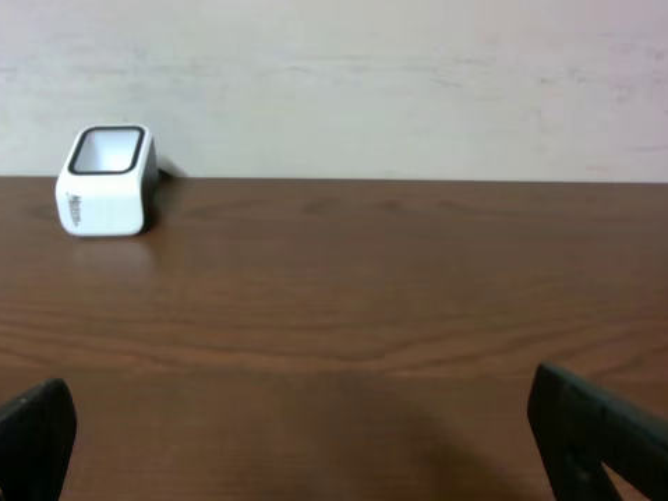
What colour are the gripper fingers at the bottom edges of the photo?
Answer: Black
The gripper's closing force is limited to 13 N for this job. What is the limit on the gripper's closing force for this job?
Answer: The gripper's closing force is limited to 13 N.
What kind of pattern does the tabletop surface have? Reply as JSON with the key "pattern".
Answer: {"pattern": "wood grain"}
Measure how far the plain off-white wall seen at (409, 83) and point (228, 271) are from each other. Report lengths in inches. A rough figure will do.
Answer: 13
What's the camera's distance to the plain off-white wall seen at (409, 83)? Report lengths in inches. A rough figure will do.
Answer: 22
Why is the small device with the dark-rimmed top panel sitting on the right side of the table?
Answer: It isn't on the right; the small device is on the left side of the table, near the back edge.
